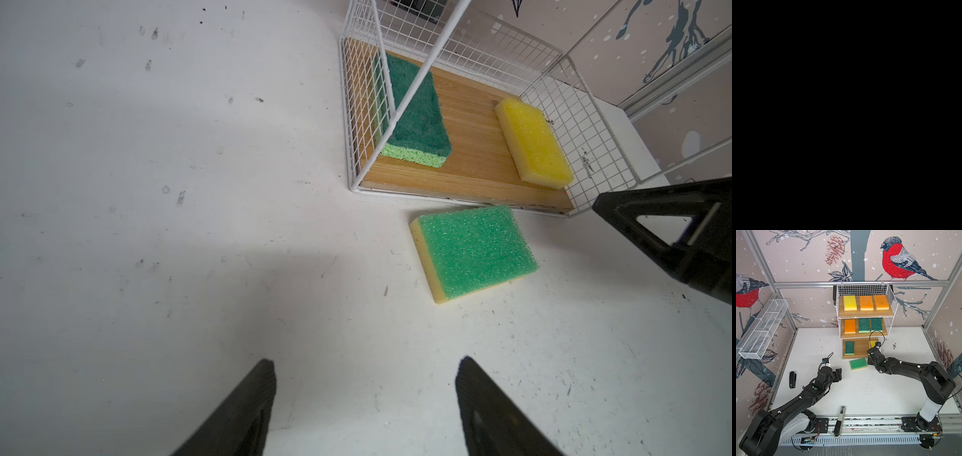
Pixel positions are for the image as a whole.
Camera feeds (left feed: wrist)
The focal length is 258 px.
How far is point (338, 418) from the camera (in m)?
0.16
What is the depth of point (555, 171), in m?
0.31
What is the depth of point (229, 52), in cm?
24.3
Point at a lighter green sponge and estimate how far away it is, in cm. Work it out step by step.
Position in the image: (475, 251)
Endpoints: (460, 211), (488, 287)
Apparent size = sqrt((488 - 460)^2 + (287 - 211)^2) = 81 px
Physical size ≈ 6.8 cm
Distance from the camera = focal length * physical size / apparent size = 258 * 6.8 / 81 = 21.7 cm
